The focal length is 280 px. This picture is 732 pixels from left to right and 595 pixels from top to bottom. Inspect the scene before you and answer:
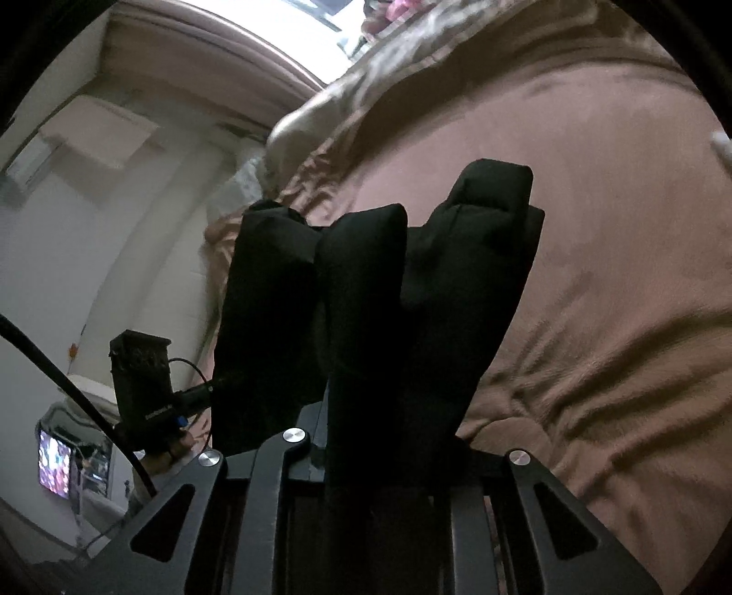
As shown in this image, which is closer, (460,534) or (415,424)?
(460,534)

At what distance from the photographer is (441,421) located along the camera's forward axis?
0.085 metres

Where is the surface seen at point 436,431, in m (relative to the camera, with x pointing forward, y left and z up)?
(0.083, -0.023, -0.039)

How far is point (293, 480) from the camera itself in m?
0.073

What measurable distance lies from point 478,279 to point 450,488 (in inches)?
2.65

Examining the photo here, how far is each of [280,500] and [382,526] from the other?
1.23 inches

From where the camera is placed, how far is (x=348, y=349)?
0.083m

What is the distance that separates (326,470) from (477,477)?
46 millimetres

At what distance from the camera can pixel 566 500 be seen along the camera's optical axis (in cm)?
5.1

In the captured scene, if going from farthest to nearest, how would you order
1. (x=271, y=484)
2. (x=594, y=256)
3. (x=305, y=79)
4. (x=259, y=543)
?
(x=305, y=79) → (x=594, y=256) → (x=271, y=484) → (x=259, y=543)

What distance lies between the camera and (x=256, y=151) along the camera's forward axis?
4.450ft

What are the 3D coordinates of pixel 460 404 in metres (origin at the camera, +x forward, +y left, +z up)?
(0.087, -0.032, -0.032)

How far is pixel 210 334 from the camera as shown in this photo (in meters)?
1.252

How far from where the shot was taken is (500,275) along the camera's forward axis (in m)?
0.091

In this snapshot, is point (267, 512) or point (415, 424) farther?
point (415, 424)

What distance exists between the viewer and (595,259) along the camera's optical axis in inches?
5.80

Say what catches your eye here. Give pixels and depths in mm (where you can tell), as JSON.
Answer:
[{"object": "bright window", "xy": [293, 27]}, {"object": "garment", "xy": [379, 293]}, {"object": "small screen", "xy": [55, 462]}, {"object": "brown bedspread", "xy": [594, 274], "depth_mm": 145}]
